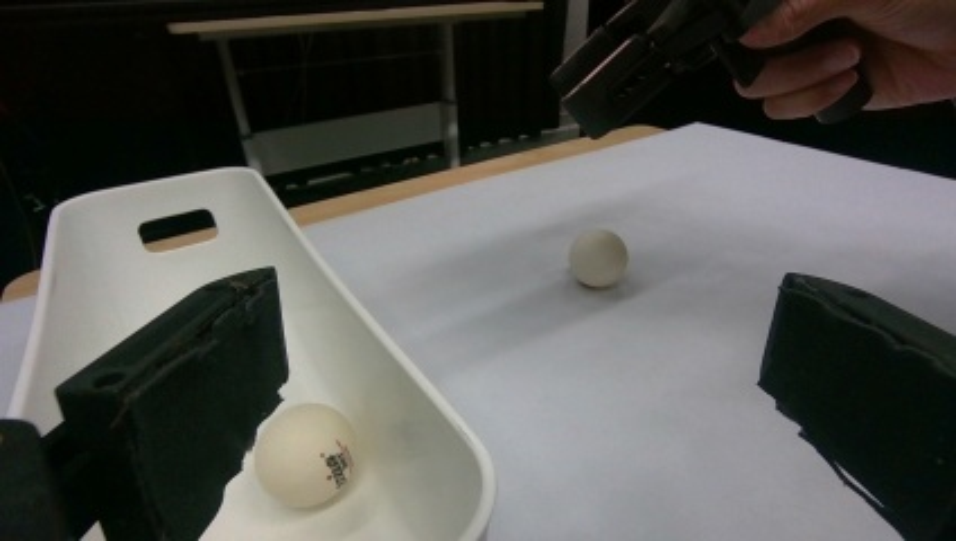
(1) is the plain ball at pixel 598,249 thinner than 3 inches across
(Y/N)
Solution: Y.
